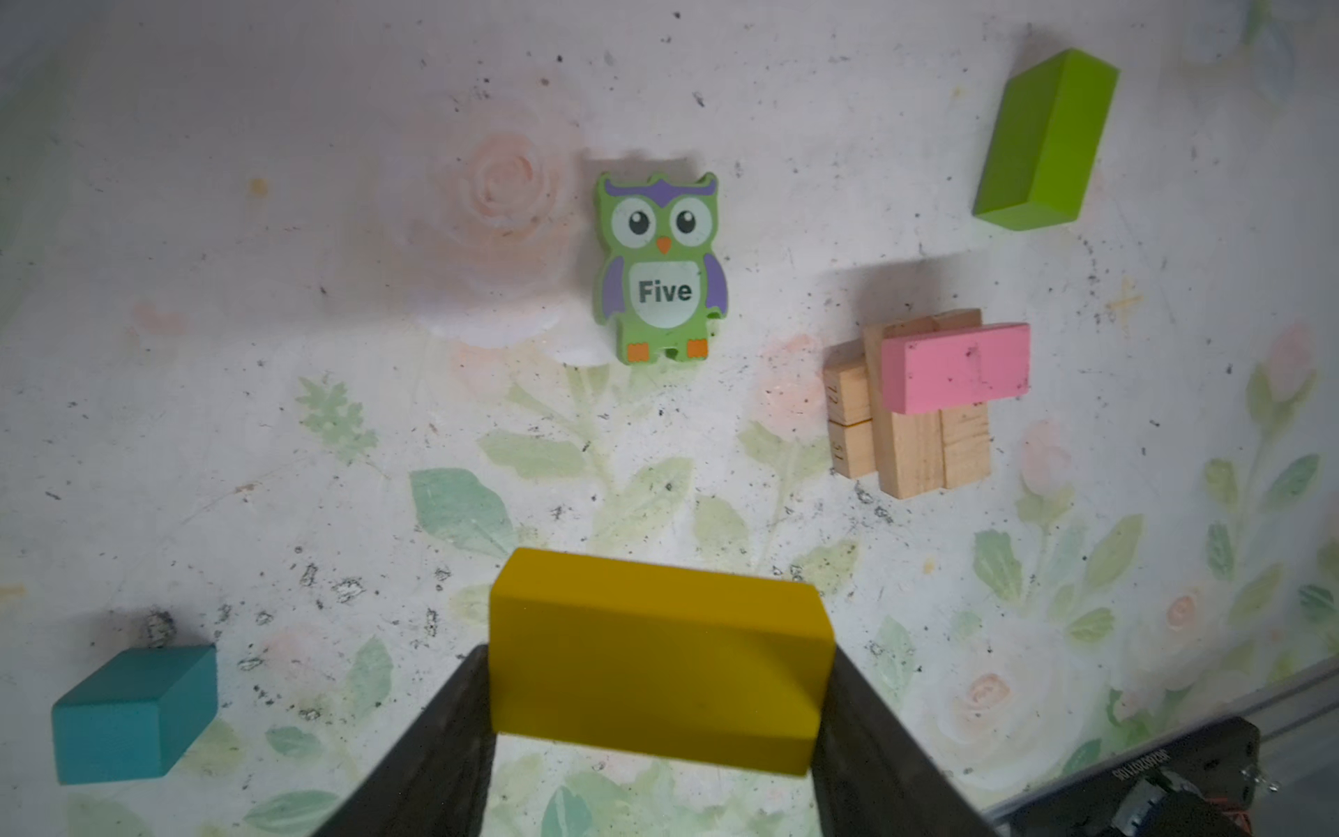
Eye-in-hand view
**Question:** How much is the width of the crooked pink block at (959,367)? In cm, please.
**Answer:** Around 3.0 centimeters.

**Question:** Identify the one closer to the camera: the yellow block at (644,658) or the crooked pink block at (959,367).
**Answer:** The yellow block.

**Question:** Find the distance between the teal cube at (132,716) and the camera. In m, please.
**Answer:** Around 0.164 meters.

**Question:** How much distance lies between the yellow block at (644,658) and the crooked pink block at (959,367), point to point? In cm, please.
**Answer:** Around 17.6 centimeters.

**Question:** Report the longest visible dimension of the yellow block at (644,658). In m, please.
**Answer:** Around 0.059 meters.

